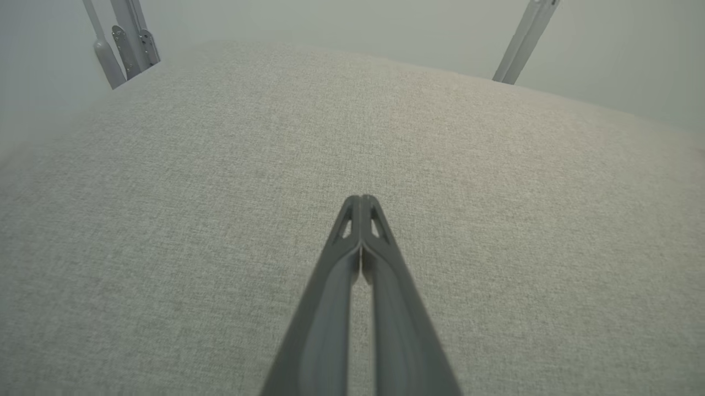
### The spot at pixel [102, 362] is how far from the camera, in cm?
11.7

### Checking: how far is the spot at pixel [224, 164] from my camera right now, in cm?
20.2

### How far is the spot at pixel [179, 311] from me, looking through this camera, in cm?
13.5

